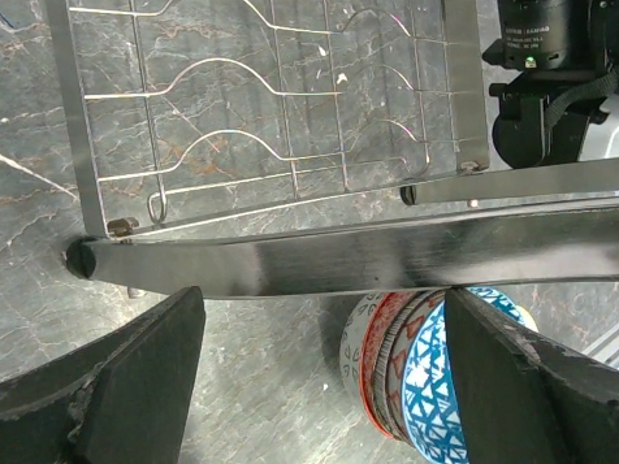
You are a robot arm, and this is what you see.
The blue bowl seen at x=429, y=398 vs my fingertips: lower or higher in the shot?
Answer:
lower
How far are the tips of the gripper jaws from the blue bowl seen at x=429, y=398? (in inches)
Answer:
7.1 inches
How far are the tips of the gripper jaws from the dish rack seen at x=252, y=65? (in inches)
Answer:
9.1 inches
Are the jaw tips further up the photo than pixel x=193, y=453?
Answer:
yes
